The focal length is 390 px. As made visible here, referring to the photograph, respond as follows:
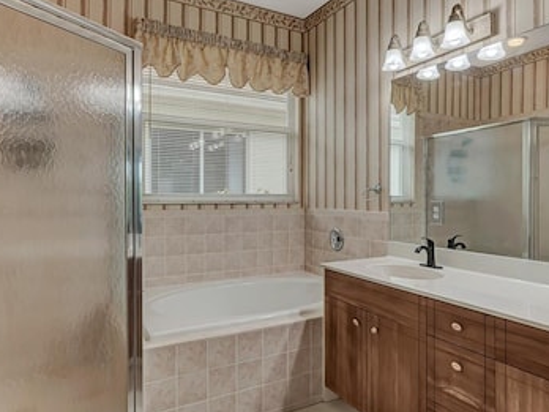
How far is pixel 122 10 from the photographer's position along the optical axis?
269 centimetres

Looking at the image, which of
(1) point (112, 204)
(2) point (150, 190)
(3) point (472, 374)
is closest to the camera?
(3) point (472, 374)

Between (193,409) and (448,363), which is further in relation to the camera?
(193,409)

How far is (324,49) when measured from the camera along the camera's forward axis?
3.02m

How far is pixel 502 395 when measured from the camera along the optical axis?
1.25 metres

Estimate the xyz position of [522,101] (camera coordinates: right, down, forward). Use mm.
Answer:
(1131, -473, 1682)

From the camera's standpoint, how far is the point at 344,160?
2817 millimetres

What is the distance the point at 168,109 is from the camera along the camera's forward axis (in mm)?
2877

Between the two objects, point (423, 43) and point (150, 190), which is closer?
point (423, 43)

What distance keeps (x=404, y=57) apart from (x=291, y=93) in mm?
1143

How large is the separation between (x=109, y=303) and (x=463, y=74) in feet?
6.69

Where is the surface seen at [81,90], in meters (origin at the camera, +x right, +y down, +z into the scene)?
(-0.77, -0.47, 1.66)

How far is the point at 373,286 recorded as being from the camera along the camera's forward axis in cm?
184

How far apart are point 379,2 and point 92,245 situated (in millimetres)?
2205

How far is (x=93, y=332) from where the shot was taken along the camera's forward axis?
68.3 inches

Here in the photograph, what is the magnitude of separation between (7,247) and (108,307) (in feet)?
1.69

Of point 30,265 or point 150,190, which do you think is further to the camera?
point 150,190

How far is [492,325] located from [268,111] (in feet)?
7.83

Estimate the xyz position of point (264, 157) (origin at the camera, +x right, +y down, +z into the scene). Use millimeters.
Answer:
(-63, -402, 3199)

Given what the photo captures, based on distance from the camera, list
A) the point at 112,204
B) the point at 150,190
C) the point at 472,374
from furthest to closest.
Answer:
the point at 150,190 → the point at 112,204 → the point at 472,374

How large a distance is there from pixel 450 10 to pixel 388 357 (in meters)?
1.80

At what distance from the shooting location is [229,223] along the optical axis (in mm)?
3036

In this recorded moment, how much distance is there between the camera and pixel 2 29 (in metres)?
1.38
